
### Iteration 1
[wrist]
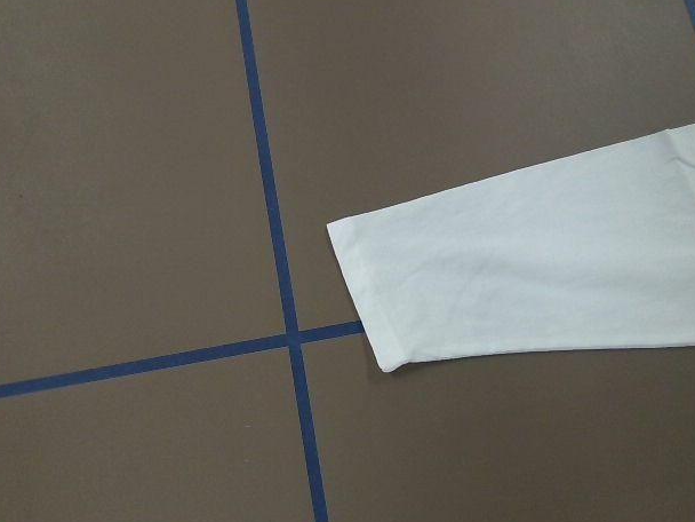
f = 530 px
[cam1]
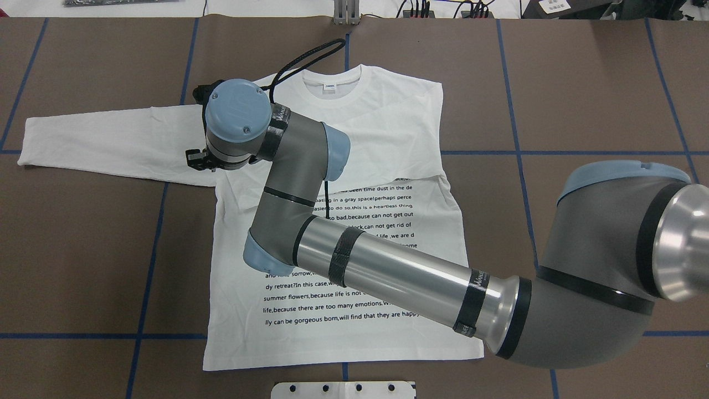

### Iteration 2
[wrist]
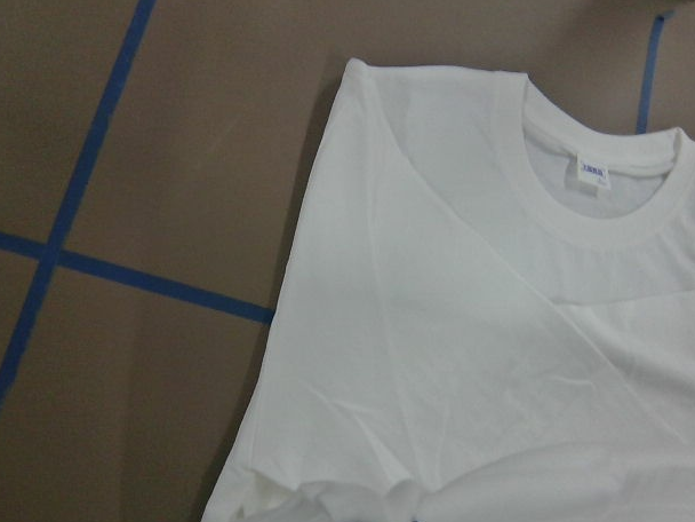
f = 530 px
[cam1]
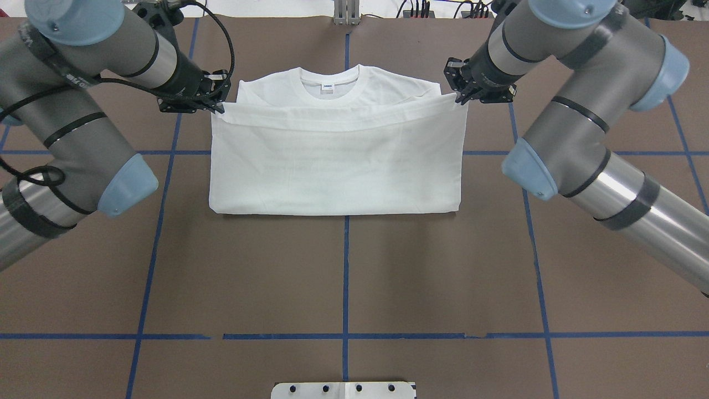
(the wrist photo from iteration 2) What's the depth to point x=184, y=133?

The depth at point x=184, y=133 is 356 mm.

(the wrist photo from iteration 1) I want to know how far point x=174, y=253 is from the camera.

Point x=174, y=253 sits 440 mm from the camera.

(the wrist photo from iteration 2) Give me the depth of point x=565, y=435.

The depth of point x=565, y=435 is 381 mm.

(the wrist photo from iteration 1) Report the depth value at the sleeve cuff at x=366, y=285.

From where the picture was taken, the sleeve cuff at x=366, y=285 is about 430 mm away.

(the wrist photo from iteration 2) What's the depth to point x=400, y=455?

Relative to the camera, point x=400, y=455 sits at a depth of 348 mm.

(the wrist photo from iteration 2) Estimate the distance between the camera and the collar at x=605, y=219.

The collar at x=605, y=219 sits 422 mm from the camera.

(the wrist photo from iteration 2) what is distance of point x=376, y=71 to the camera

The z-distance from the camera to point x=376, y=71 is 395 mm.

